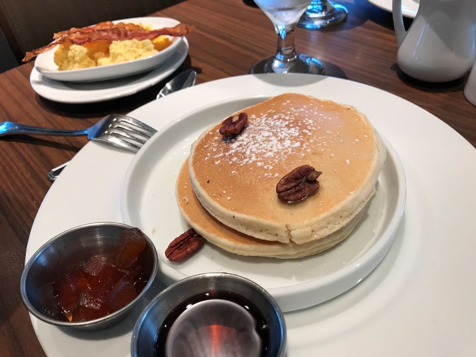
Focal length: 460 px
> Before I do anything, I need to know how wide the top pancake seen at (280, 153) is. Round it. Tell me briefly.
5 inches or so.
> How long is the scrambled egg in reality? Round it. Tell me briefly.
Roughly 5 inches at its longest.
> Which one is closer up, the pecan half on plate seen at (298, 184) or the scrambled egg? Answer in a sentence.
The nearer one is the pecan half on plate.
